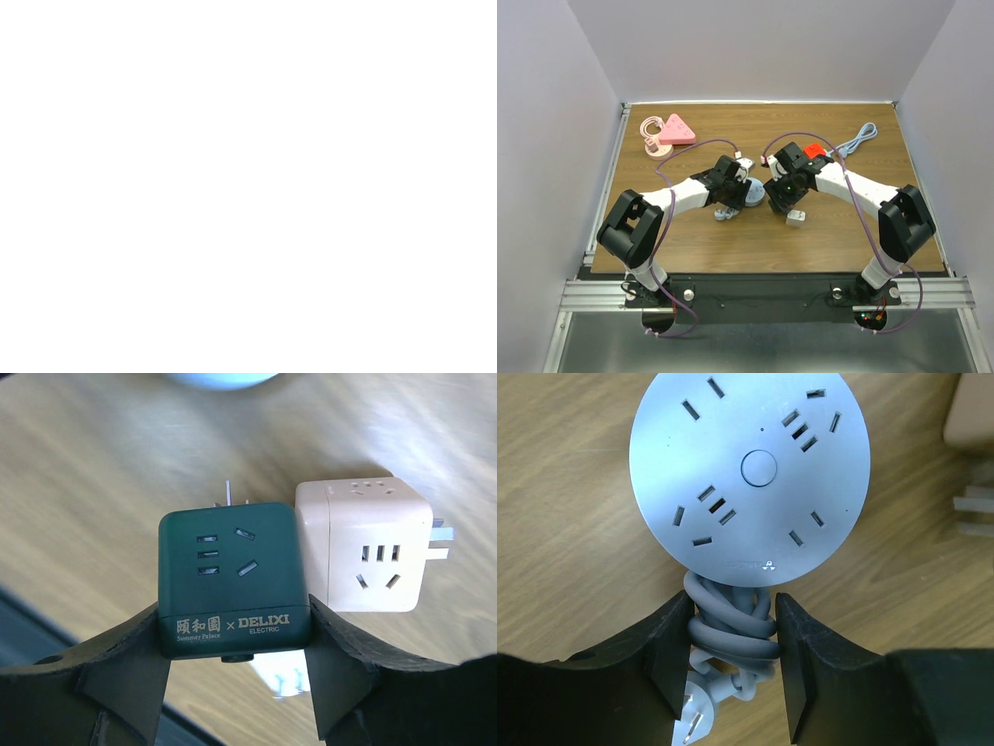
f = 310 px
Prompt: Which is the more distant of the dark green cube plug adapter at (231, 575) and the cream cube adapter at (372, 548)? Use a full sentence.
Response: Comparing how far the dark green cube plug adapter at (231, 575) and the cream cube adapter at (372, 548) are from the camera, the farther is the cream cube adapter.

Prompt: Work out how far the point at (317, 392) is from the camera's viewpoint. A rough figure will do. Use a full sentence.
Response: In camera coordinates, the point at (317, 392) has a depth of 16 cm.

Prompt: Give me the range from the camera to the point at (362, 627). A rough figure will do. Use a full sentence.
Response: The depth of the point at (362, 627) is 22 cm.

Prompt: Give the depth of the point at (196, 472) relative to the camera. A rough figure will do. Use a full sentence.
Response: The point at (196, 472) lies at roughly 18 cm from the camera.

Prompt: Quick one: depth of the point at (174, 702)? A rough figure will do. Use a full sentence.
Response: The camera's distance to the point at (174, 702) comes out to 29 cm.

